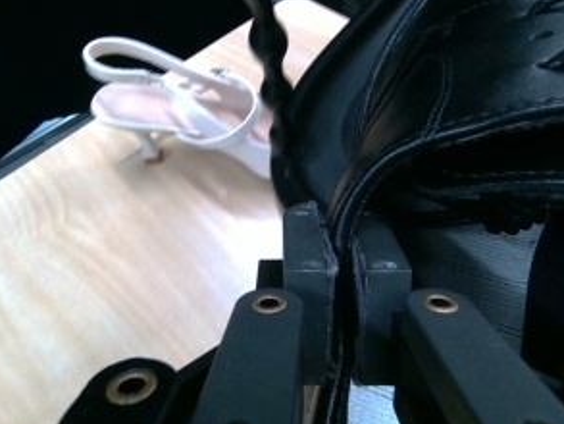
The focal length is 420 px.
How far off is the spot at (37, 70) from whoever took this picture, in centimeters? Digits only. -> 102.9
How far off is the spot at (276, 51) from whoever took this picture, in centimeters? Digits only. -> 16.9
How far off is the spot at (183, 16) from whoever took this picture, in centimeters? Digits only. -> 112.3
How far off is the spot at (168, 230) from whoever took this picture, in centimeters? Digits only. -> 34.0
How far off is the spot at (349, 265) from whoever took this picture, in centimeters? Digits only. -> 8.8
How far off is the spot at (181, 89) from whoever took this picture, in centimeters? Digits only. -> 31.0
